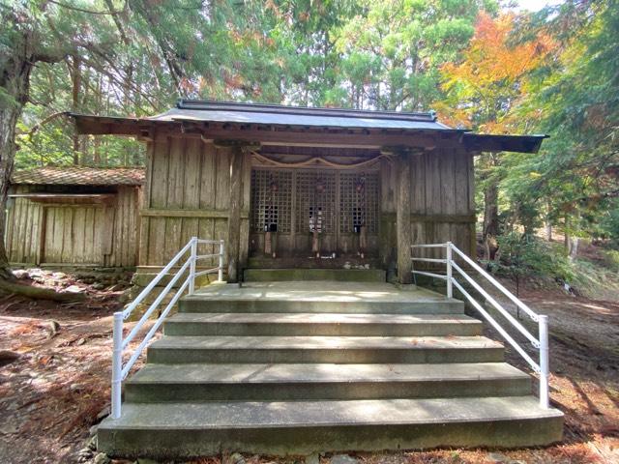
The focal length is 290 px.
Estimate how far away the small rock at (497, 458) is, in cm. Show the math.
Opposite edges: (486, 457), (507, 457)
Physical size ≈ 15.7 cm
Apparent size = 507 - 486 = 21 px
Distance from the camera = focal length * physical size / apparent size = 290 * 15.7 / 21 = 216.8 cm
